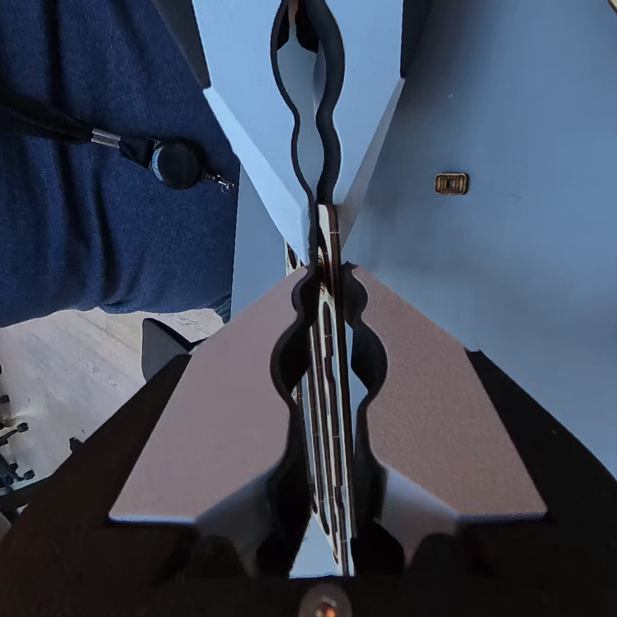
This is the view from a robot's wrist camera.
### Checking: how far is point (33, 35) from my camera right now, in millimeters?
251 mm

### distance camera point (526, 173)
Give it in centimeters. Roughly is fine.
15 cm

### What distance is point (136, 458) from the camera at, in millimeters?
75 mm

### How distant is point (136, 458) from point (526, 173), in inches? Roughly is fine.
6 in

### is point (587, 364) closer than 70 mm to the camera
No

